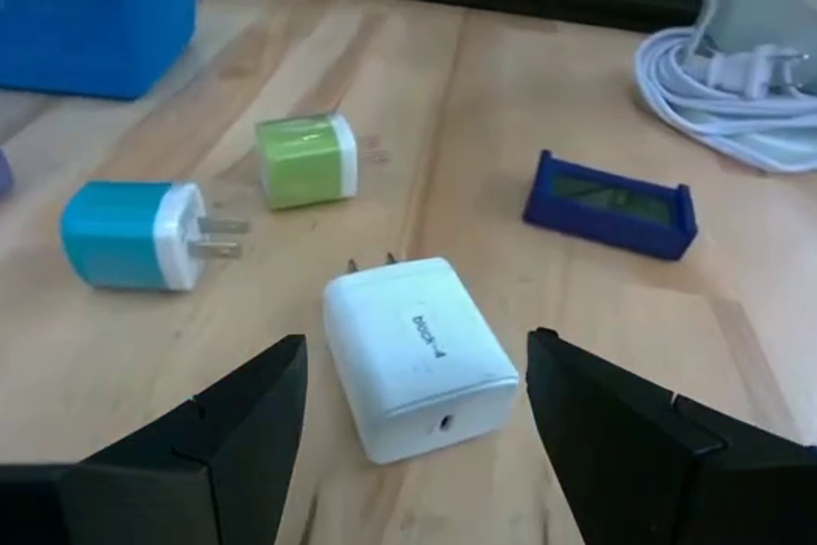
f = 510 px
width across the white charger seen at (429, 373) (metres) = 0.04
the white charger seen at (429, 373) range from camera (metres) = 0.12
